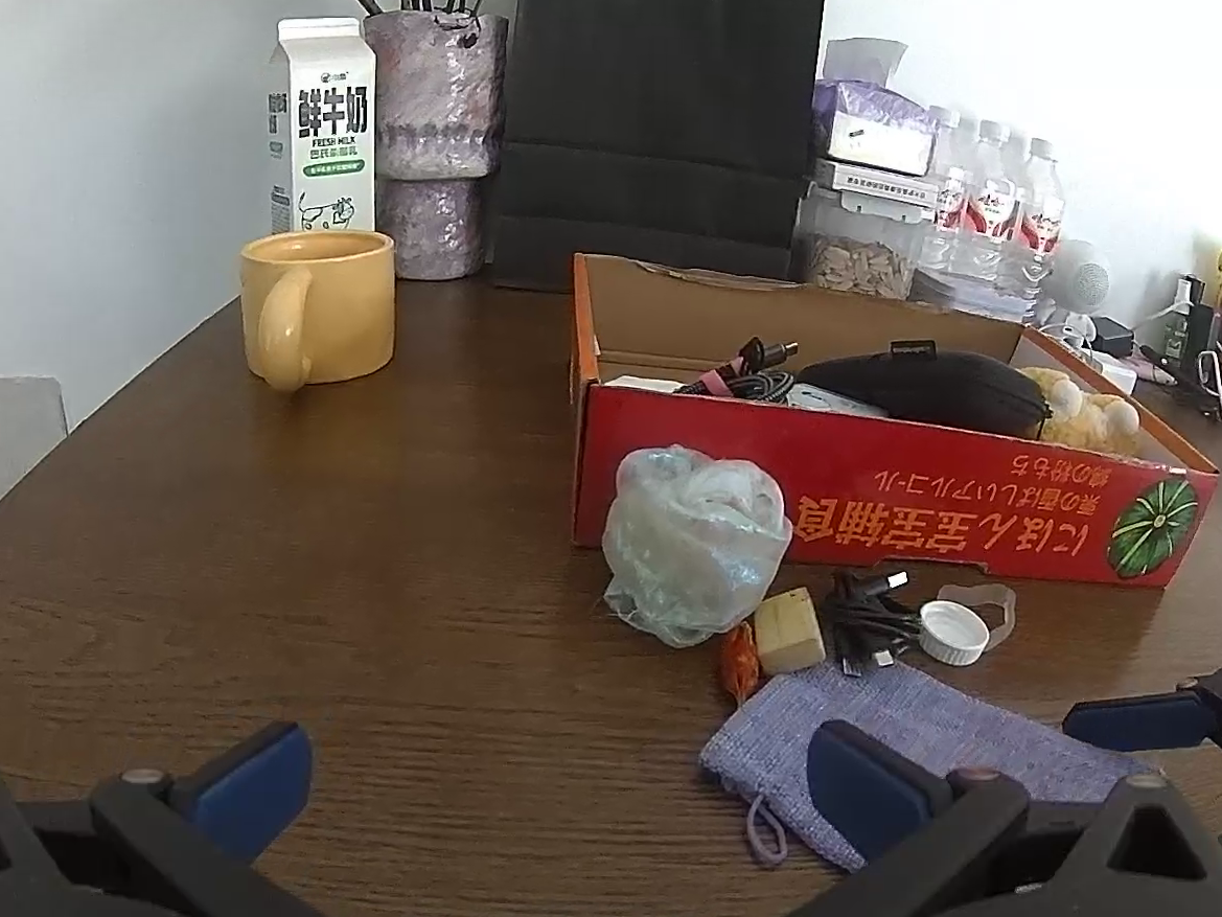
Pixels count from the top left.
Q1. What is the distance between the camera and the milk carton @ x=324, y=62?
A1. about 50.2cm

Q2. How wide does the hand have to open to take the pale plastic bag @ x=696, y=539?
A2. about 6.0cm

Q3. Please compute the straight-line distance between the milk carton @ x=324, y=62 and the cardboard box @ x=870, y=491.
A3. about 50.6cm

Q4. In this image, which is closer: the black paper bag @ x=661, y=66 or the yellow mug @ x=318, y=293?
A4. the yellow mug

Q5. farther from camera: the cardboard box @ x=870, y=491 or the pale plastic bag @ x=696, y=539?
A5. the cardboard box

